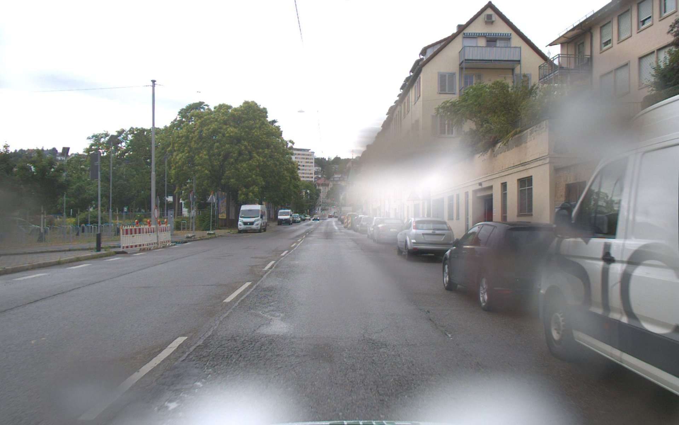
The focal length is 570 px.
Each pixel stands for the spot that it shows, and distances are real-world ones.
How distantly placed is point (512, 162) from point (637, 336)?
1911 cm

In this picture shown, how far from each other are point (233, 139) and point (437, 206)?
2334cm

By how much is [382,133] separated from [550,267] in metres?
72.7

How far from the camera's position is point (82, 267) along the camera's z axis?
17.0 meters

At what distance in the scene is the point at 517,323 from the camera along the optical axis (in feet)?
27.3

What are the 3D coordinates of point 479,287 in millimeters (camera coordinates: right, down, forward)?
(2337, 1289, 9939)

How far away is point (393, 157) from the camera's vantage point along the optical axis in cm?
6814

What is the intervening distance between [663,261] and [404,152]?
174 ft

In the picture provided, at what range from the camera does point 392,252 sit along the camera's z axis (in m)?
23.4

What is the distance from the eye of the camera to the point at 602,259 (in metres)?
5.52

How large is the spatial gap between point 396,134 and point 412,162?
11335 millimetres

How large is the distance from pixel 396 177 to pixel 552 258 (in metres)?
55.9

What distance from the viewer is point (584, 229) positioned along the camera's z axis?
6026 millimetres

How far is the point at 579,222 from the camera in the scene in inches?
236

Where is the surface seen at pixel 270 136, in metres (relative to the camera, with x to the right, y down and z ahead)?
(-7.61, -6.99, 58.18)

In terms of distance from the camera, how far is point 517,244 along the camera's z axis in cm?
905

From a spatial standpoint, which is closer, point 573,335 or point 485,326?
point 573,335

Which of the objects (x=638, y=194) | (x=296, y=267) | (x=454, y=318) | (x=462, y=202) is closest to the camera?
(x=638, y=194)

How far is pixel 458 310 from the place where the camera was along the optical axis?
9337 millimetres

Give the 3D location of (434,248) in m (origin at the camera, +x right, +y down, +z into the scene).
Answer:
(3.13, 1.33, 20.11)

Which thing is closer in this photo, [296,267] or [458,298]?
[458,298]

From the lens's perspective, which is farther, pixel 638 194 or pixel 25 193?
pixel 25 193

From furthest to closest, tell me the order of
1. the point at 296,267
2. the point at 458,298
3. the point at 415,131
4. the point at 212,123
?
the point at 212,123 > the point at 415,131 > the point at 296,267 > the point at 458,298
